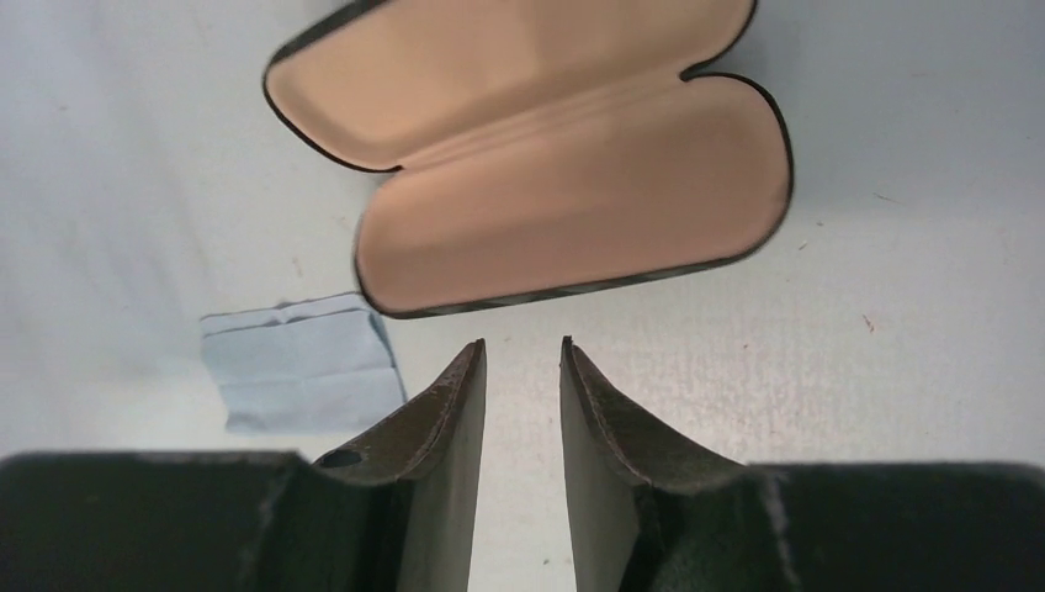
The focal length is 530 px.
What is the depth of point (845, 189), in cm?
16.6
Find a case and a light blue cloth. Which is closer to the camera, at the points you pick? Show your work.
Case: pixel (585, 157), depth ~ 17.9 cm
Light blue cloth: pixel (298, 360), depth ~ 28.3 cm
Comparison: 17.9 < 28.3
Answer: case
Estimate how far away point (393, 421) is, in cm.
9.2
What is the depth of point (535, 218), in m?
0.18
